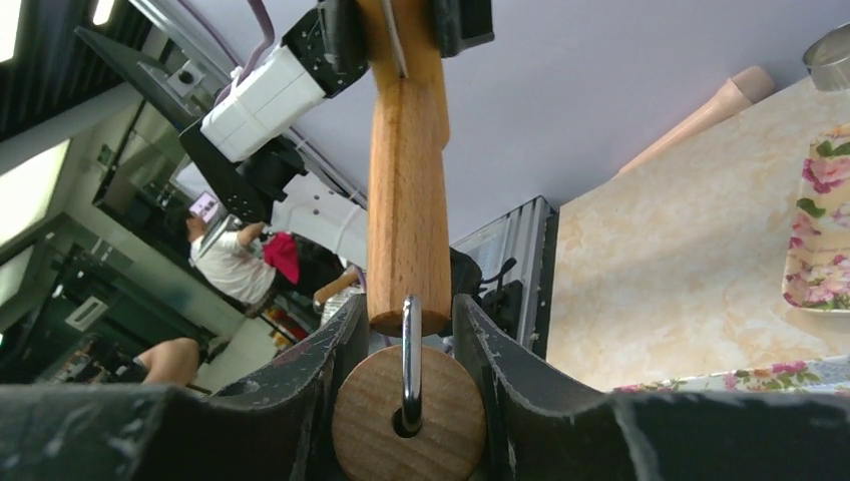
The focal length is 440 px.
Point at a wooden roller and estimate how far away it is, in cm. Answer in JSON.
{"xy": [408, 222], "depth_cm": 12.9}
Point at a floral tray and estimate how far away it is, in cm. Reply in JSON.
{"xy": [816, 285], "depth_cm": 33.6}
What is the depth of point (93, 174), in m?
4.202
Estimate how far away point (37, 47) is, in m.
3.144
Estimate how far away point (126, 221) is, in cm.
431.8
